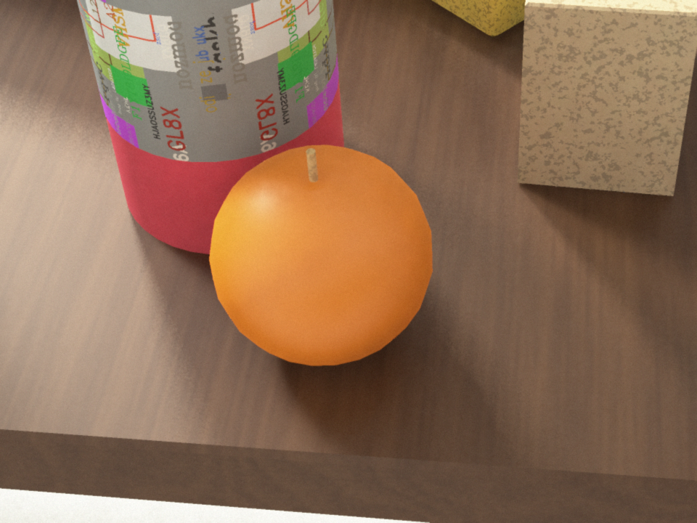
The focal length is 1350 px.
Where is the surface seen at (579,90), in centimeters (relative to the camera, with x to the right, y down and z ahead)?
(7.1, -5.3, 41.6)

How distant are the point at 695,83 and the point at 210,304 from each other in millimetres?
193

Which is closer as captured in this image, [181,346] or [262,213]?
[262,213]

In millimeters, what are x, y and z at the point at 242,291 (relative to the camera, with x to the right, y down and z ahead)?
(-29, 8, 368)

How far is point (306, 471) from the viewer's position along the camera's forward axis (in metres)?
0.382

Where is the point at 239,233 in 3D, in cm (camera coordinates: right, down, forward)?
(-3.0, -0.8, 36.8)

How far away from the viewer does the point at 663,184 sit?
1.433ft

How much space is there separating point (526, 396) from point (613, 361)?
0.095 ft

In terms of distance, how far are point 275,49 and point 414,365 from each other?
10.1 centimetres

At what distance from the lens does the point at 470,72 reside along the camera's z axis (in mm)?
492

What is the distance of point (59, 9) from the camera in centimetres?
53.6

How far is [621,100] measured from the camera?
16.37 inches

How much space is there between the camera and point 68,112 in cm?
49.0

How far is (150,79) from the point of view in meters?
0.386

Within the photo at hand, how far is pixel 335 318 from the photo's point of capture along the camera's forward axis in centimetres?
36.3

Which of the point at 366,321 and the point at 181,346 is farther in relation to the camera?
the point at 181,346

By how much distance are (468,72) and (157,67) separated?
0.487ft

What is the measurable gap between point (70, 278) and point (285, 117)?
90 millimetres

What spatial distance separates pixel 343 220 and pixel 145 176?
0.285ft

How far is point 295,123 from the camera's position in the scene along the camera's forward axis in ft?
1.337
